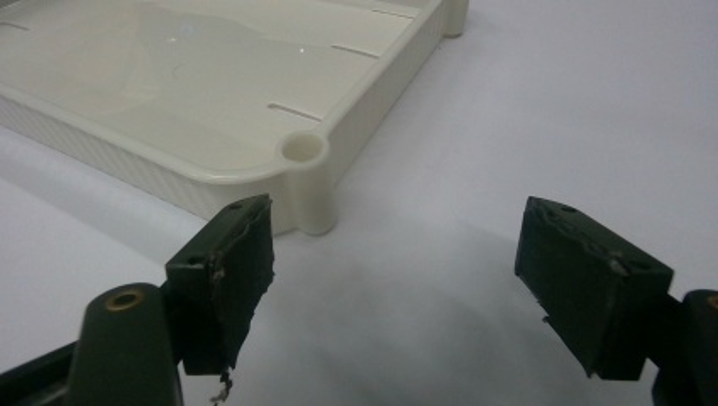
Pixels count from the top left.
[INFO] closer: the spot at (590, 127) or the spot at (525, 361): spot at (525, 361)
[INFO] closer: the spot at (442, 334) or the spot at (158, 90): spot at (442, 334)
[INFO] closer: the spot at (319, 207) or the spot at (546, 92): spot at (319, 207)
